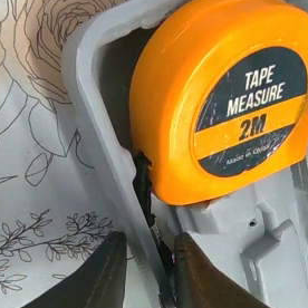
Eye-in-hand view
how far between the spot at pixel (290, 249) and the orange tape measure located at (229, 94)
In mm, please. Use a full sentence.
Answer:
The 3D distance between the spot at pixel (290, 249) and the orange tape measure located at (229, 94) comes to 87 millimetres.
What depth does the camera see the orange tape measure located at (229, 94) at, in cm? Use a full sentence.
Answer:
The orange tape measure located at (229, 94) sits 11.2 centimetres from the camera.
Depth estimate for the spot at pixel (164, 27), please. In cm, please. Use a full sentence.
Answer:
From the lens, the spot at pixel (164, 27) is about 11.1 centimetres away.
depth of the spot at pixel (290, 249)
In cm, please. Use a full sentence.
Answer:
From the lens, the spot at pixel (290, 249) is about 17.1 centimetres away.
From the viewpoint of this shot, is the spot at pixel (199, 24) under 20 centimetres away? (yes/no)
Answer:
yes
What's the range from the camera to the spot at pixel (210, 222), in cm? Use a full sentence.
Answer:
Looking through the camera, the spot at pixel (210, 222) is about 14.2 centimetres away.
